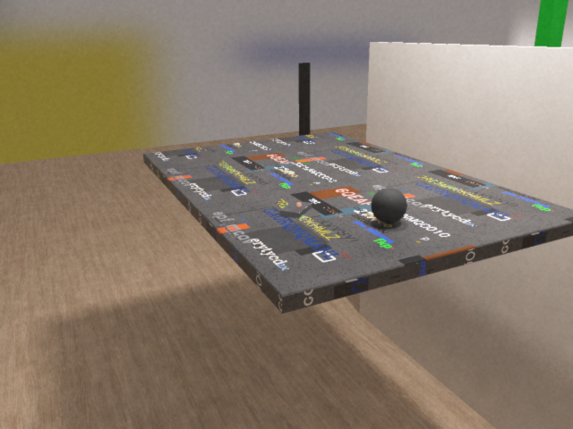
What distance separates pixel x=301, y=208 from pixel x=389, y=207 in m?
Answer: 0.181
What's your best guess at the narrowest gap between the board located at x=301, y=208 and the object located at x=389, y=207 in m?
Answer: 0.133
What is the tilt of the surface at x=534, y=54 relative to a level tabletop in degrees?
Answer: 90
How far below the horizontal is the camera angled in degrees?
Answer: 20
